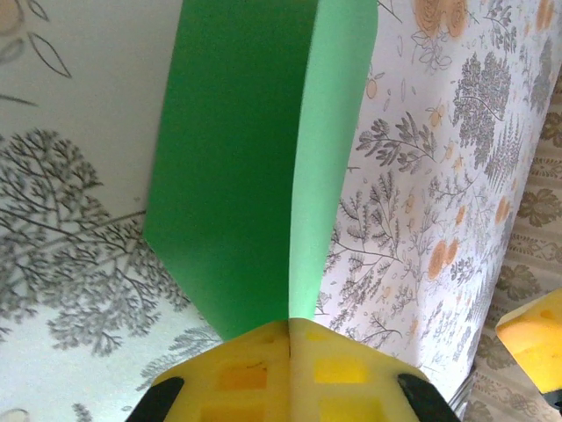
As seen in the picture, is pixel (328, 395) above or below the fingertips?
Below.

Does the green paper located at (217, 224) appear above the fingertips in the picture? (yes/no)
Yes.

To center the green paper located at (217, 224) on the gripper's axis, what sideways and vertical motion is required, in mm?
21 to the left and 26 up

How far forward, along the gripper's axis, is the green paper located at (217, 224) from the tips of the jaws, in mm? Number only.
16

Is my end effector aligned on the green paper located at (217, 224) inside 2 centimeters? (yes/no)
No.

